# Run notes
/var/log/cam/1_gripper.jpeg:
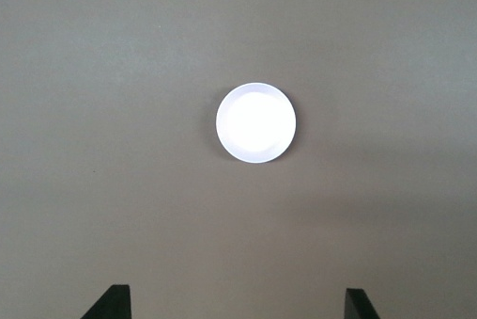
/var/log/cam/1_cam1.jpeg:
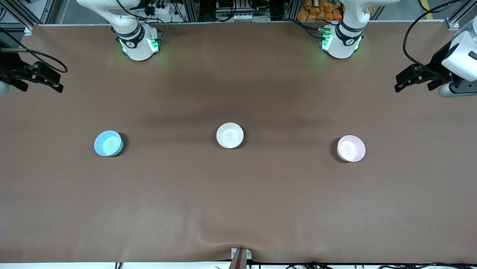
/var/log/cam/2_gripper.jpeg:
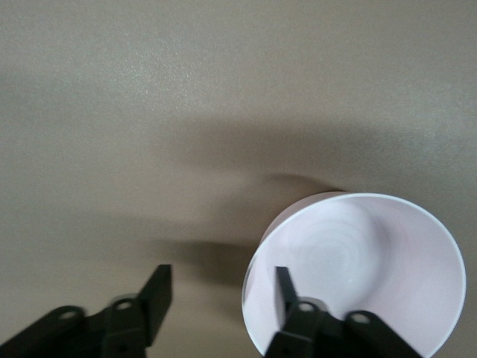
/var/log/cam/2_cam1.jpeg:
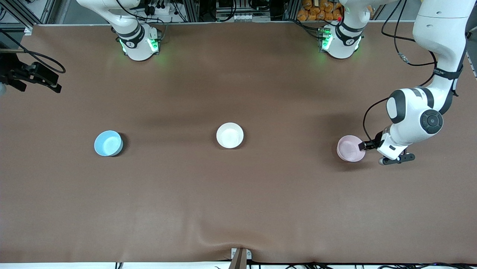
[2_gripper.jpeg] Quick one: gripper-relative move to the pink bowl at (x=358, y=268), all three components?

Move the gripper 0.090 m right, 0.000 m up and 0.032 m forward.

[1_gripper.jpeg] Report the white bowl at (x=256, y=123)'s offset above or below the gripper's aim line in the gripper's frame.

About 0.101 m up.

